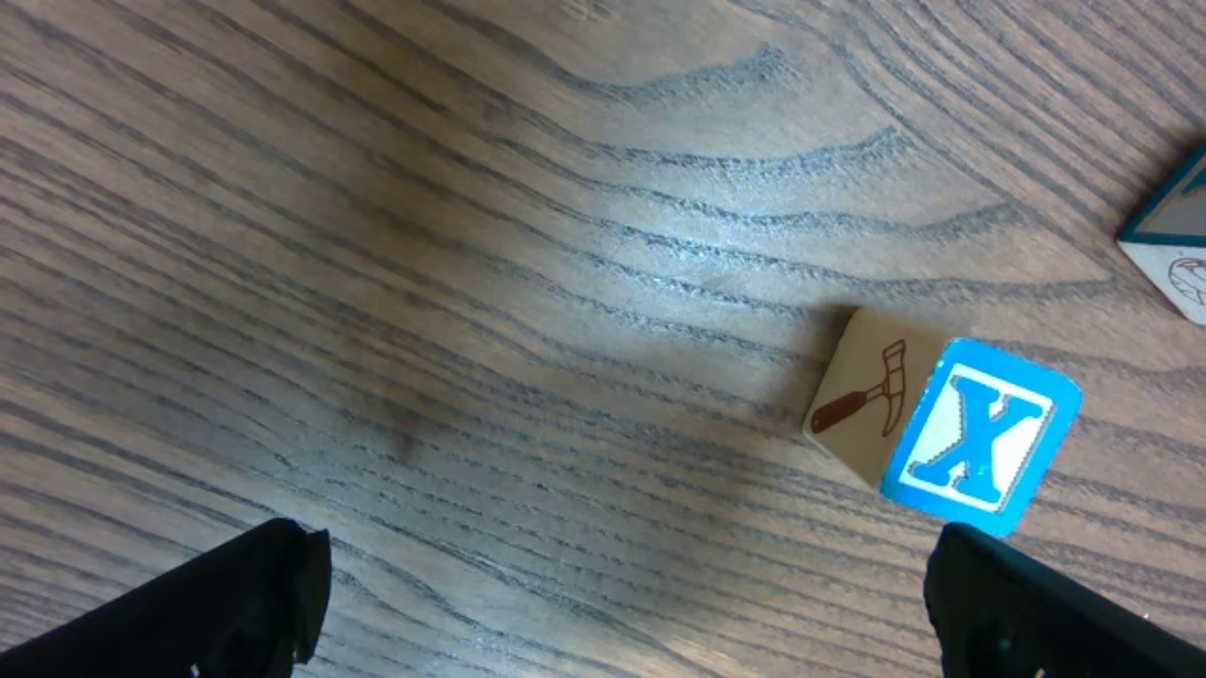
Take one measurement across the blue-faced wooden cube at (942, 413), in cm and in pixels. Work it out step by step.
Real size ≈ 3.1 cm
Opposite edges: (905, 504), (973, 339)
Apparent size = √((973 - 905)² + (504 - 339)²) = 178 px
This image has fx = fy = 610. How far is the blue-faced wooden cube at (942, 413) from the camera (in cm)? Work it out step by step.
Depth = focal length · real size / apparent size = 610 · 3.1 / 178 = 10.6 cm
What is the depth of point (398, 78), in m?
0.11
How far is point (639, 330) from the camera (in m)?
0.13
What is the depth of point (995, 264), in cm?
13.3
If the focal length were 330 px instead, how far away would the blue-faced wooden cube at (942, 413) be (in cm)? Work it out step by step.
Depth = focal length · real size / apparent size = 330 · 3.1 / 178 = 5.7 cm
